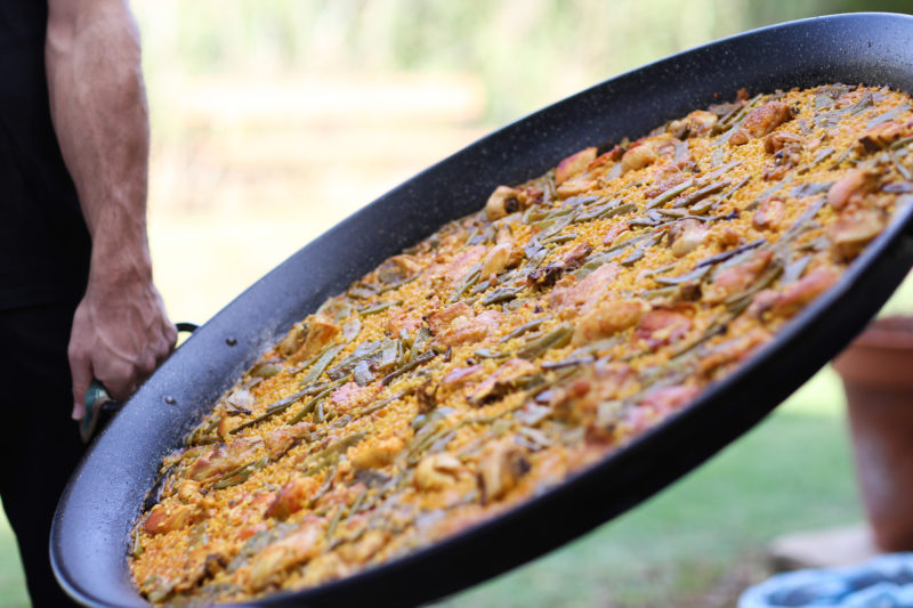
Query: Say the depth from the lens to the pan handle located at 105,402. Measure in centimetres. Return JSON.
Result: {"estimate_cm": 96.9}
